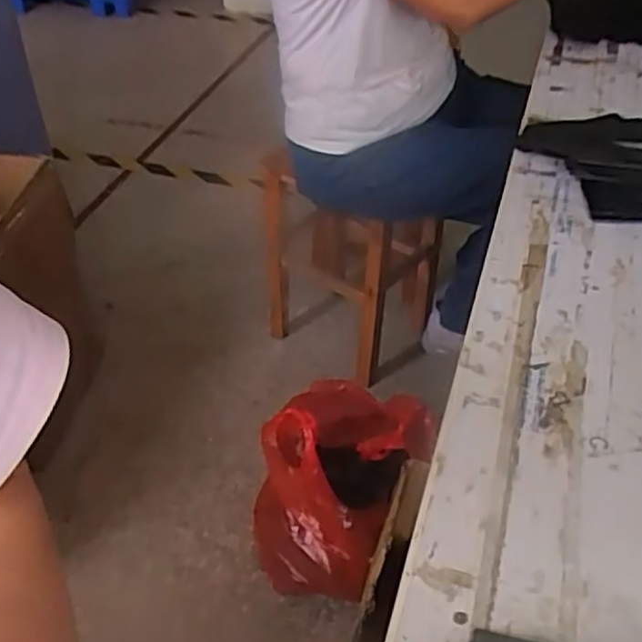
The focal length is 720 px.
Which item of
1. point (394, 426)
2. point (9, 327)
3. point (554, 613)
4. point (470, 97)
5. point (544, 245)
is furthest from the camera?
point (470, 97)

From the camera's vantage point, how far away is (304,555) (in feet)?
3.867

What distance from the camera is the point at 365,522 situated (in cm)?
104.5

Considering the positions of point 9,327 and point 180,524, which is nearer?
point 9,327

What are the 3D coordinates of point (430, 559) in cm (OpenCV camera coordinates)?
(6.6, 14.3, 43.1)

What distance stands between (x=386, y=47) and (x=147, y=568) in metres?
0.997

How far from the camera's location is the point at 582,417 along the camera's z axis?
51.7cm

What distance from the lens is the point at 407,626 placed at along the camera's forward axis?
0.399 m

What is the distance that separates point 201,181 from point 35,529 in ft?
7.933

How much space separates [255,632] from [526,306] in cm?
85.9

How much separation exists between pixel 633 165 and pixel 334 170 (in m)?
0.624

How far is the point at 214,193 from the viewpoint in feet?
8.443

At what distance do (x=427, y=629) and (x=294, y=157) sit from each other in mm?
1040

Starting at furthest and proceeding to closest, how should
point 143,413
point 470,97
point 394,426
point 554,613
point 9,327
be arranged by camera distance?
point 143,413, point 470,97, point 394,426, point 554,613, point 9,327

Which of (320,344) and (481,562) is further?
(320,344)

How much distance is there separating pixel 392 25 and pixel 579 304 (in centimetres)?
66.8

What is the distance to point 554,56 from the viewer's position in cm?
106.1

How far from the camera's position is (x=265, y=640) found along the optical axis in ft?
3.967

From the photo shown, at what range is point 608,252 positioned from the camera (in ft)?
2.190

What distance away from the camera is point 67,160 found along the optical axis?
2672 millimetres

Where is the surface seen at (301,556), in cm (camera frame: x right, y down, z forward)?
(-3.2, 38.8, 118.4)

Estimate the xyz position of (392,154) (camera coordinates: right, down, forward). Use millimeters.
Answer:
(120, -281, 1218)

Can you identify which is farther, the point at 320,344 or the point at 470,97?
the point at 320,344
